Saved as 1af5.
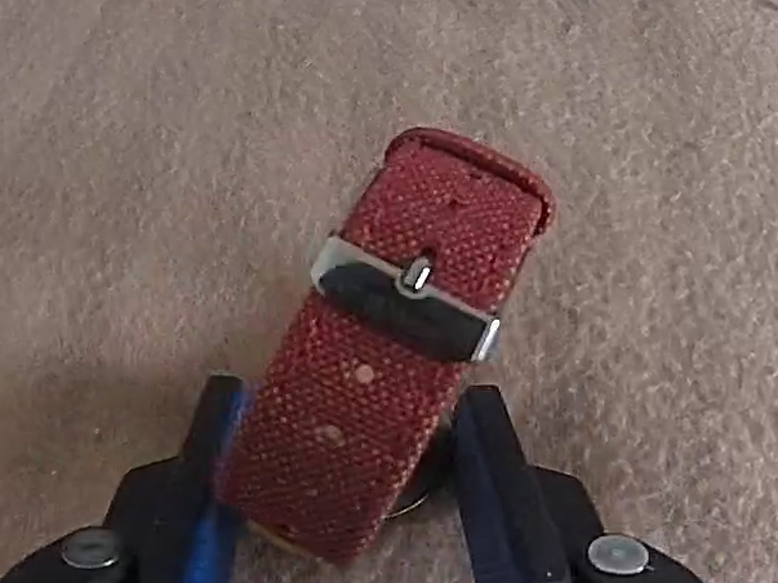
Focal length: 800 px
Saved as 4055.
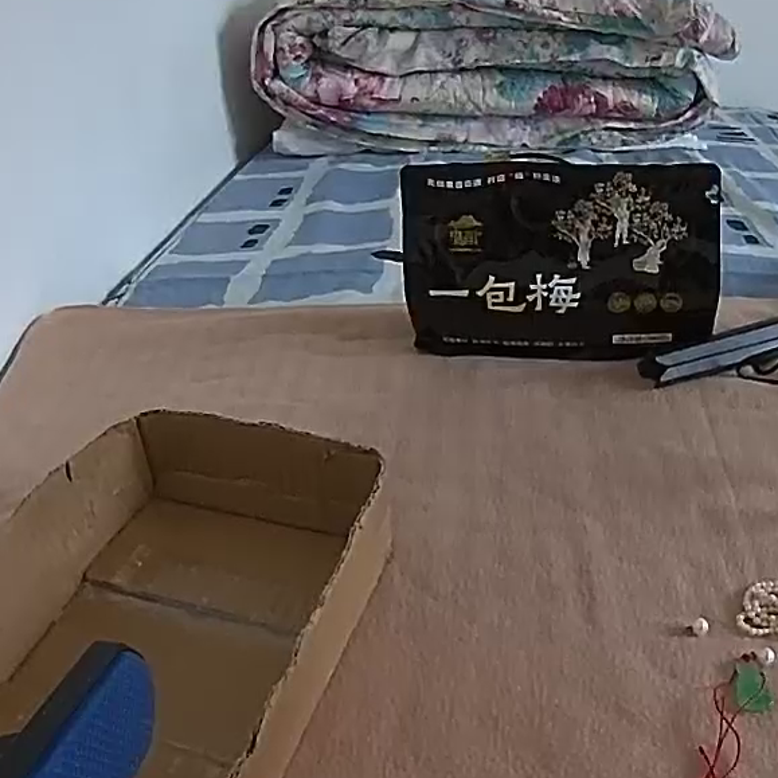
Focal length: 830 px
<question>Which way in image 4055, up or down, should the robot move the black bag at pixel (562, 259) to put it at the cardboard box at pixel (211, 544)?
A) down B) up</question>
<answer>A</answer>
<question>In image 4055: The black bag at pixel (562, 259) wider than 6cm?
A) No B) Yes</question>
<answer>B</answer>
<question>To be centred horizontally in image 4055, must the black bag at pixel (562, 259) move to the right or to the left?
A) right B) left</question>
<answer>B</answer>
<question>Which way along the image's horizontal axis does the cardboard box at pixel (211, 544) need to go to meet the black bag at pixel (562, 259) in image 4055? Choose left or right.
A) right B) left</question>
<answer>A</answer>
